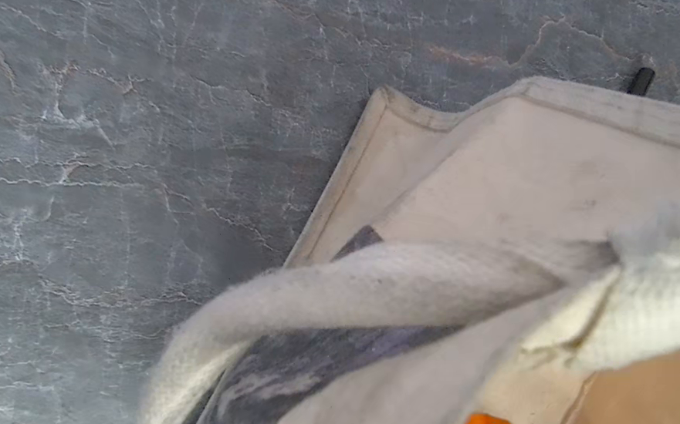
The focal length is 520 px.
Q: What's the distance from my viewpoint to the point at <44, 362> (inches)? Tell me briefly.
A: Relative to the camera, the point at <44, 362> sits at a depth of 11.2 inches.
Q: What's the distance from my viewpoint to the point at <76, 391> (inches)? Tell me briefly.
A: Relative to the camera, the point at <76, 391> sits at a depth of 11.4 inches.
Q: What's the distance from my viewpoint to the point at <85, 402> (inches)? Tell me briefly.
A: Relative to the camera, the point at <85, 402> sits at a depth of 11.5 inches.
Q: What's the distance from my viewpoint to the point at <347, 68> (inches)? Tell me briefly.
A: Relative to the camera, the point at <347, 68> sits at a depth of 13.5 inches.
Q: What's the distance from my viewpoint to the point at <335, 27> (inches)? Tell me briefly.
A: Relative to the camera, the point at <335, 27> sits at a depth of 13.3 inches.
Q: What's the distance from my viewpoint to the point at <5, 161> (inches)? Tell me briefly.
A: Relative to the camera, the point at <5, 161> sits at a depth of 10.9 inches.
